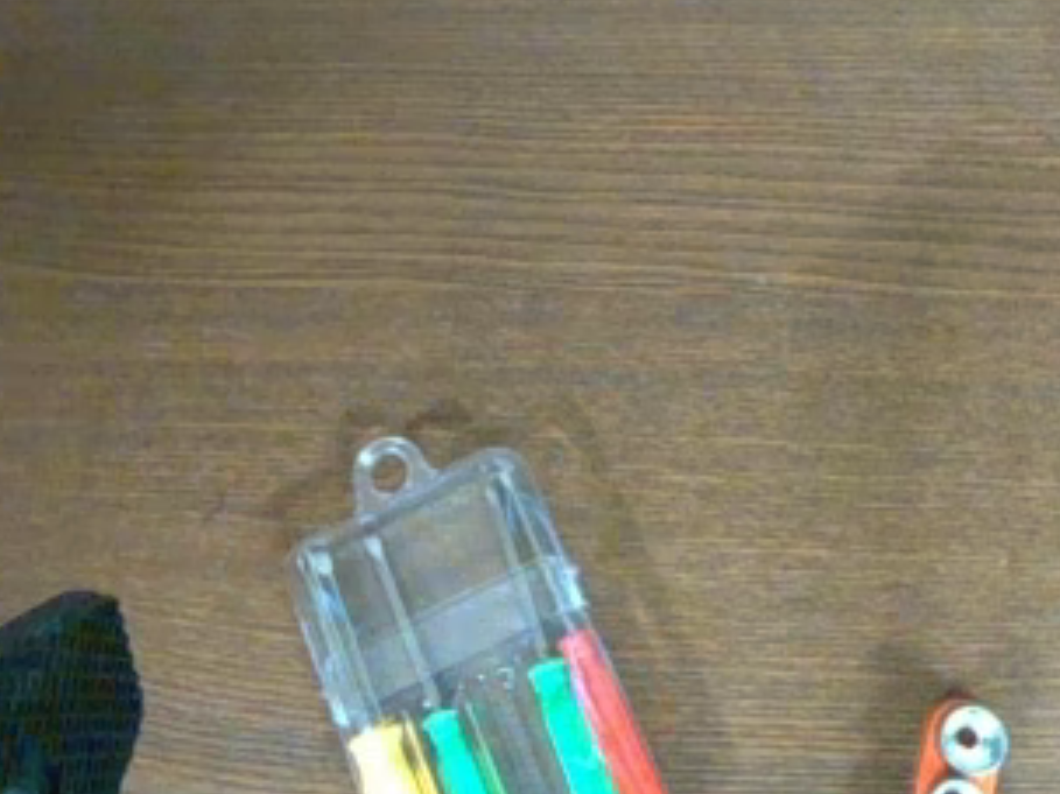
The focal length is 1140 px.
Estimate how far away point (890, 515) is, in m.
0.315
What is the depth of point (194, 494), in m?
0.337
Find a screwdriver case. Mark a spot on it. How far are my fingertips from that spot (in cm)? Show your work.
Where the fingertips would meet: at (666, 651), depth ≈ 9.5 cm
Screwdriver case: at (502, 757), depth ≈ 29.8 cm
Ahead = object depth − fingertip depth = 29.8 − 9.5 = 20.3 cm
Right of the fingertips ≈ -4.5 cm
Down from the fingertips ≈ 10.0 cm
Straight-line distance = √(ahead² + right² + down²) = √(20.3² + (-4.5)² + 10.0²) = 23.1 cm
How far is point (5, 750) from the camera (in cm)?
7.8
